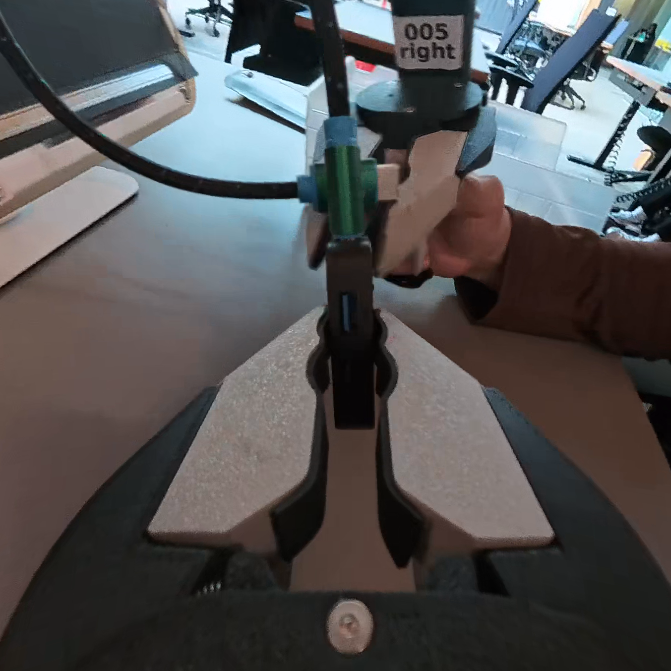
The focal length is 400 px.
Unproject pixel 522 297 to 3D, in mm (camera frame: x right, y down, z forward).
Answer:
(157, -31, 327)

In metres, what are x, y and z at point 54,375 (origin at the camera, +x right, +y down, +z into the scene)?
(-0.152, 0.023, 0.226)

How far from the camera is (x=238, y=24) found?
183.3cm

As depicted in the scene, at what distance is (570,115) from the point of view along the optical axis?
15.813 feet

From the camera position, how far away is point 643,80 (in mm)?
2508

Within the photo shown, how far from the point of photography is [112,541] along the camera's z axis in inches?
2.51

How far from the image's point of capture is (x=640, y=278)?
0.309 m

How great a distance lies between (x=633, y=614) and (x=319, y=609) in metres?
0.043

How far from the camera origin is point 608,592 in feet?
0.176

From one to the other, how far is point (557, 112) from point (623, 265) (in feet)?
19.206

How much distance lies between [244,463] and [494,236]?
0.282 meters

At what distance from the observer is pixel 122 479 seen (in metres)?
0.074

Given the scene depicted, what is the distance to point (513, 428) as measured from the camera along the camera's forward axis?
0.268 feet

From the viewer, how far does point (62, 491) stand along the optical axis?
18.4 cm

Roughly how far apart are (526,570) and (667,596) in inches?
0.75

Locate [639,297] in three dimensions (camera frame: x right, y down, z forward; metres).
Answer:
(0.245, -0.030, 0.310)

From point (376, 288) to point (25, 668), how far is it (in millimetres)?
312
